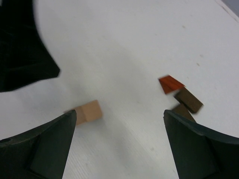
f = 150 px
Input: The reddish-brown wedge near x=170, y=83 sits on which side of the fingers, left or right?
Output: right
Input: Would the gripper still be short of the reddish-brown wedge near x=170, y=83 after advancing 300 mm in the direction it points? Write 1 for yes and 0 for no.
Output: 0
